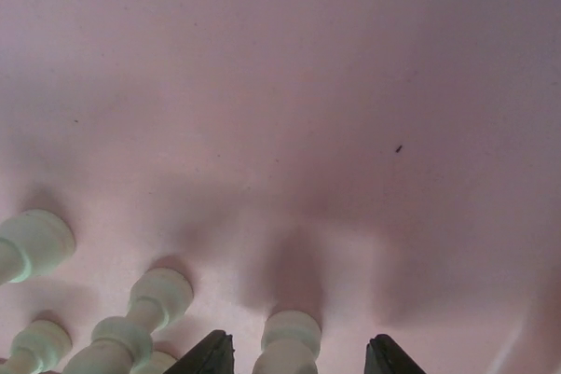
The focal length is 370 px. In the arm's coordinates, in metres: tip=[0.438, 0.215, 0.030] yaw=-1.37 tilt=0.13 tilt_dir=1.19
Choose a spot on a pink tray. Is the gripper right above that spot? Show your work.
Pink tray: at (391, 140)
Spot straight below the gripper: (302, 352)
Gap right in the picture ≈ 0.019 m
Gap up in the picture ≈ 0.053 m
Picture right, in the arm's axes = (cos(yaw), sin(yaw)) = (cos(-1.37), sin(-1.37)) = (0.199, -0.980)
Picture up, in the arm's axes = (-sin(yaw), cos(yaw)) = (0.980, 0.199)
Move = gap right * picture right + gap up * picture up = 0.019 * (0.199, -0.980) + 0.053 * (0.980, 0.199) = (0.056, -0.008) m
New position = tip + move = (0.438, 0.215) + (0.056, -0.008) = (0.494, 0.207) m
Distance to move = sqrt(0.056^2 + (-0.008)^2) = 0.057 m
Lined up (within 0.02 m)? 0.057 >= 0.02, so no
